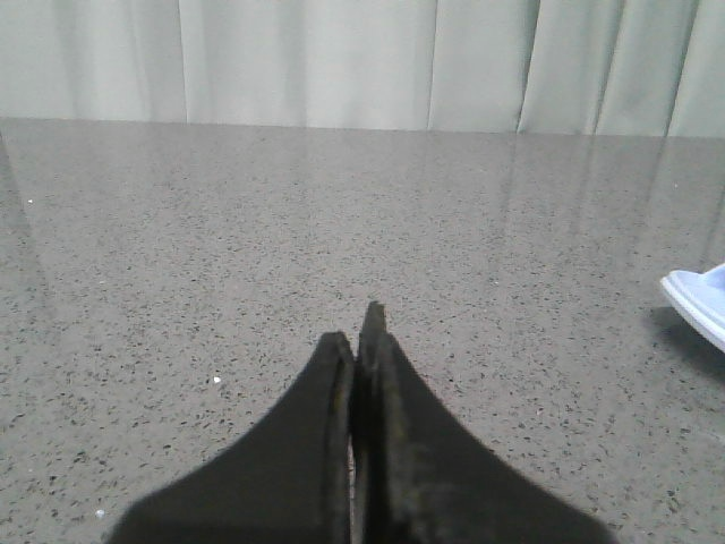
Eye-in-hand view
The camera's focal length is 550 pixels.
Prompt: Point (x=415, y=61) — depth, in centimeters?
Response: 69.9

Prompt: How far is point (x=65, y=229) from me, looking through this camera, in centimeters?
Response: 43.0

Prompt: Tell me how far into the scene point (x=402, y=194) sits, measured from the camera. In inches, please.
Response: 20.4

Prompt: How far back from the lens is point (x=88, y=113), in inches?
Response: 28.8

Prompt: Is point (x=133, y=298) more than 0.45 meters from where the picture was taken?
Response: Nope.

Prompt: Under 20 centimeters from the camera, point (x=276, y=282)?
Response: Nope.

